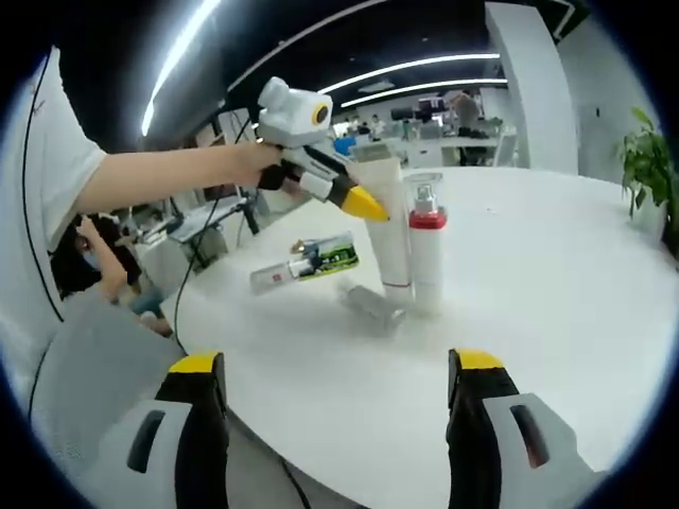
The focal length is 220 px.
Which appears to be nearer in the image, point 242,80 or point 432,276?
point 432,276

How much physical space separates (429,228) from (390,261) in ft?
0.221

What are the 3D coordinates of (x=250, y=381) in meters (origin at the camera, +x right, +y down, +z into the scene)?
(-0.107, 0.158, 0.237)

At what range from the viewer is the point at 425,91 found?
162.61 inches

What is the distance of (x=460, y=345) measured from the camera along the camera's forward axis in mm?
206

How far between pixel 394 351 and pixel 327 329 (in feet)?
0.322

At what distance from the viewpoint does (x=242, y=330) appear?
13.02 inches

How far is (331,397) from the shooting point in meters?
0.200

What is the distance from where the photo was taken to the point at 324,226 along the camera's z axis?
0.641 metres

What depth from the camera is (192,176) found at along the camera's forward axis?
225 mm

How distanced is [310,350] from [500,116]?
6.198 metres

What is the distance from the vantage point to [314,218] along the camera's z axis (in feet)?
2.388

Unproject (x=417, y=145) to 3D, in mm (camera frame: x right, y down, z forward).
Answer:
(865, -1169, 2083)

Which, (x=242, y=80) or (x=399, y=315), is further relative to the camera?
(x=242, y=80)

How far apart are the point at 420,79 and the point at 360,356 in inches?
244.41

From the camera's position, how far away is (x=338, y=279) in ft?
1.272

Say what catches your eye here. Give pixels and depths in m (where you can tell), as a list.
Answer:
- white pump bottle (427,255): 0.219 m
- flat labelled tube (309,264): 0.426 m
- white table (552,285)
- white squeeze tube (387,228): 0.238 m

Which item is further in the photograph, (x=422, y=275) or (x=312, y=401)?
(x=422, y=275)
